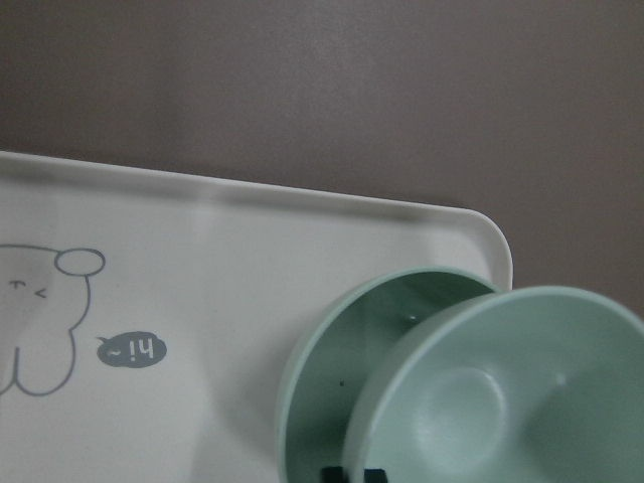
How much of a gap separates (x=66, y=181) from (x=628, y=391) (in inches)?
9.75

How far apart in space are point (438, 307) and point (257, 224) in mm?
99

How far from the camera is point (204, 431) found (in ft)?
0.72

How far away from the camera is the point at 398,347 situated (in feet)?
0.60

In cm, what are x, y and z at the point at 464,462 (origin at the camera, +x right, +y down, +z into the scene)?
(6.1, 9.4, 20.1)

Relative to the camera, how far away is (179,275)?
217mm

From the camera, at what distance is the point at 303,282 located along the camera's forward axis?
24.0 centimetres

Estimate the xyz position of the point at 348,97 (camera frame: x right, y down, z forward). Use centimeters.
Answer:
(1.4, -7.9, 25.3)

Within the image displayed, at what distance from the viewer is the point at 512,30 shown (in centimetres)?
29.6

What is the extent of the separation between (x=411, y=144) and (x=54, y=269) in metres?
0.19

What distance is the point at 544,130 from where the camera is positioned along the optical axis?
0.30 m

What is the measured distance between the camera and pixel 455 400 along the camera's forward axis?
0.659ft

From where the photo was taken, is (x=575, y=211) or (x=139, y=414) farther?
(x=575, y=211)

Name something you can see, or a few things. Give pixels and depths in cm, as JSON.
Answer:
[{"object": "held bowl", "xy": [503, 404], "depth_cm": 20.4}]

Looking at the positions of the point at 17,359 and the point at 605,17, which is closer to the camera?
the point at 17,359

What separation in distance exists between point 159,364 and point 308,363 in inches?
2.67

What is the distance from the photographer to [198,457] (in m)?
0.22

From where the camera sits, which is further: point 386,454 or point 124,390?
point 124,390
